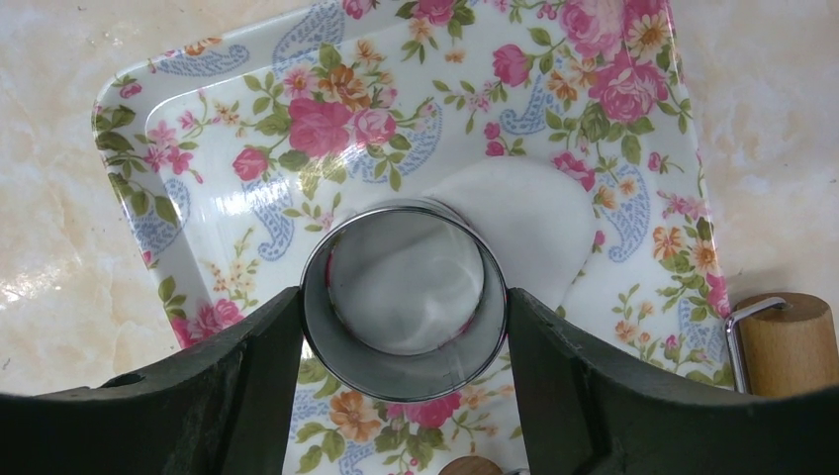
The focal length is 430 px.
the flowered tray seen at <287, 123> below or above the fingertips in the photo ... above
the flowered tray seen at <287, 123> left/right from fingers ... 1.9 in left
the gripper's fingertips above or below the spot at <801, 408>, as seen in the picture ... above
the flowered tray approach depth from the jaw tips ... 2.5 in
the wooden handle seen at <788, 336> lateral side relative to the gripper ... right
